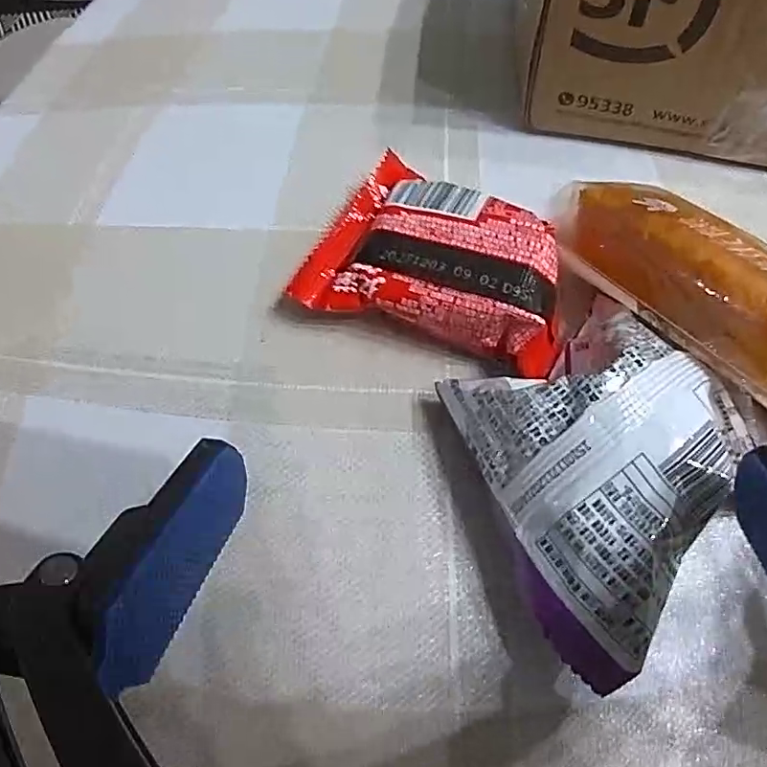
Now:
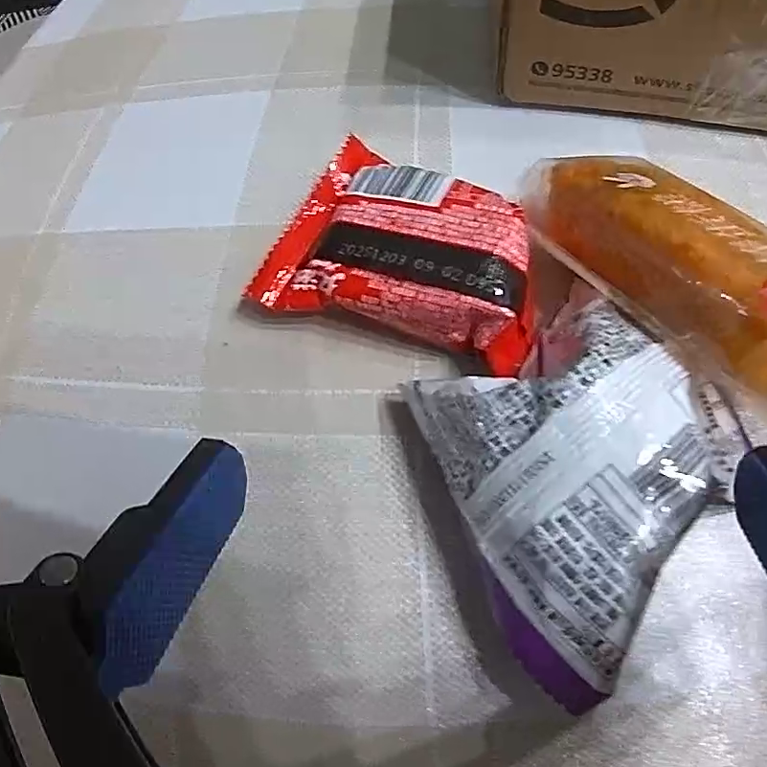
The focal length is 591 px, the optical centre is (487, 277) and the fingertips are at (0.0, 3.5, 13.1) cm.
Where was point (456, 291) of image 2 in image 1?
[492, 298]
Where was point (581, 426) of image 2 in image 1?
[616, 418]
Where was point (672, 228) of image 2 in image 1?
[697, 247]
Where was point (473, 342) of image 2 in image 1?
[505, 347]
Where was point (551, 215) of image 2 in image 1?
[579, 234]
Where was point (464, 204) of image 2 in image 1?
[500, 219]
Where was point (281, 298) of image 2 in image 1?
[321, 298]
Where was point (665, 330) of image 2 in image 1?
[689, 338]
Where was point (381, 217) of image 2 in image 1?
[421, 228]
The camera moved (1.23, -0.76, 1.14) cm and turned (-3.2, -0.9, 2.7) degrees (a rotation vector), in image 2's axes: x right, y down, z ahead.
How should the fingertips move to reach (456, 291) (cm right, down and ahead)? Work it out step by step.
Same point in image 1: (492, 298)
Lens distortion: small
Corrected for the turn = (492, 298) rotated by (3.2, 0.9, -2.7) degrees = (501, 265)
Shift in x = 501 - 456 = 45 px
Pixels from centre = 501 - 487 = 14 px
Depth = (focal length * move right - pixels from centre * move ahead) / shift = (591 * 1.23 - 14 * 1.14) / 45 = (726.93 - 15.96) / 45 = 710.97 / 45 = 15.8 cm
Right of the camera = (x - centre x) * depth / focal length = (456 - 487) * 15.8 / 591 = -0.8 cm
Down from the camera = (y - centre y) * depth / focal length = (291 - 277) * 15.8 / 591 = 0.4 cm
Offset = (right, down, depth) - fingertips = (-0.8, 0.4, 15.8) - (0.0, 3.5, 13.1) = (-0.8, -3.1, 2.7) cm
Between the fingers? no
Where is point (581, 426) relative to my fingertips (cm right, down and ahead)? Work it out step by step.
Same point in image 1: (616, 418)
Lens distortion: small
Corrected for the turn = (616, 418) rotated by (3.2, 0.9, -2.7) degrees = (630, 378)
Shift in x = 630 - 581 = 49 px
Pixels from centre = 630 - 487 = 143 px
Depth = (focal length * move right - pixels from centre * move ahead) / shift = (591 * 1.23 - 143 * 1.14) / 49 = (726.93 - 163.02) / 49 = 563.91 / 49 = 11.5 cm
Right of the camera = (x - centre x) * depth / focal length = (581 - 487) * 11.5 / 591 = 1.8 cm
Down from the camera = (y - centre y) * depth / focal length = (426 - 277) * 11.5 / 591 = 2.9 cm
Offset = (right, down, depth) - fingertips = (1.8, 2.9, 11.5) - (0.0, 3.5, 13.1) = (1.8, -0.6, -1.6) cm
Between the fingers? yes
